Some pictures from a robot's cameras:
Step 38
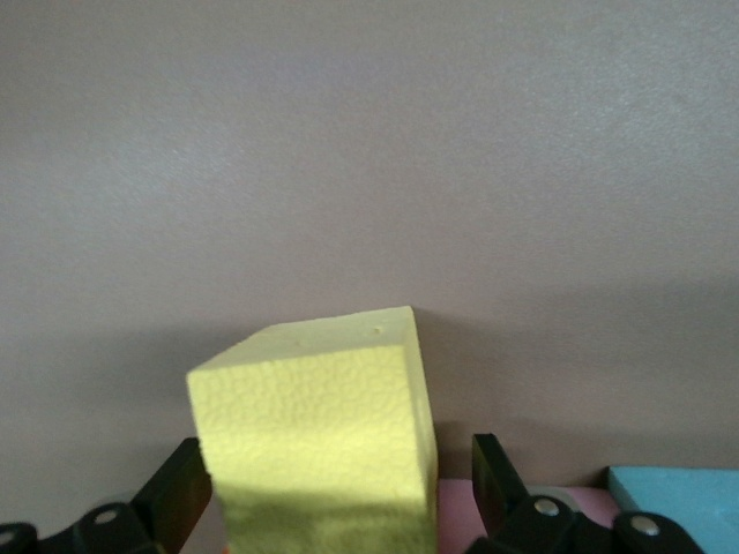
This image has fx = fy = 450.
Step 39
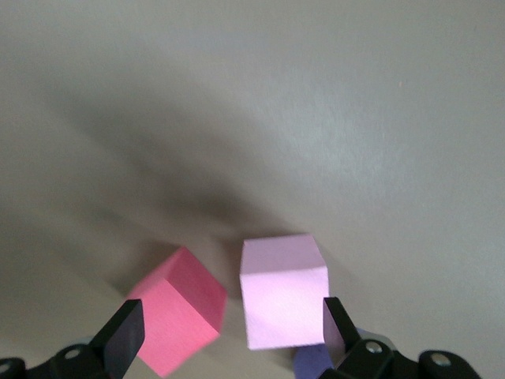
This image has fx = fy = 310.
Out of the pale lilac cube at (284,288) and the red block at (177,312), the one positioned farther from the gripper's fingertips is the red block.
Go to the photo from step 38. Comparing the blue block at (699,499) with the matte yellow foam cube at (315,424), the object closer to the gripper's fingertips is the matte yellow foam cube.
